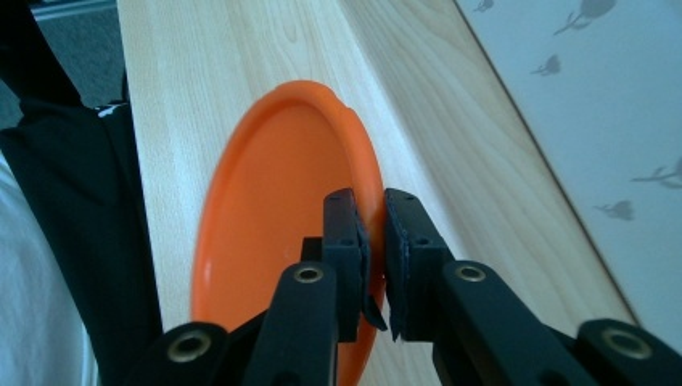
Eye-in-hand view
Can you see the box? no
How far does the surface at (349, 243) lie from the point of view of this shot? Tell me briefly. Maybe 8.2 centimeters.
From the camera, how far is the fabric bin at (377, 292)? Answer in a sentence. There isn't a fabric bin in this view.
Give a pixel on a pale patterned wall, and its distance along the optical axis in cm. (581, 105), 20.3 centimeters
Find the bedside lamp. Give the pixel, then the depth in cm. I can't answer that: there isn't a bedside lamp in the photo.
